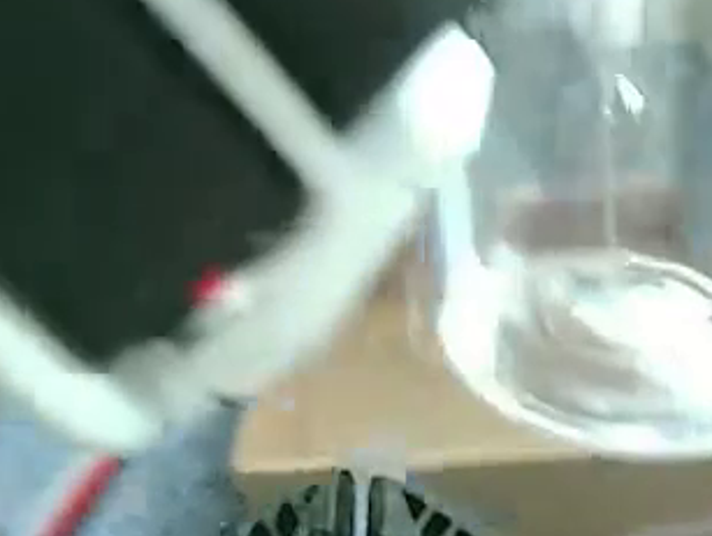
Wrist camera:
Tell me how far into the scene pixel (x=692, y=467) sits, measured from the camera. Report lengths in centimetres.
27.1 cm.
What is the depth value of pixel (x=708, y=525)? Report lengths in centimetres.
28.2 cm, roughly.
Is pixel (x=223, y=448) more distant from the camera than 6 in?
yes
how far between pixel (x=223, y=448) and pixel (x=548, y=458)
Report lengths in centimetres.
Approximately 13.5 cm.
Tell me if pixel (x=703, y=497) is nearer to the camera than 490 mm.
yes
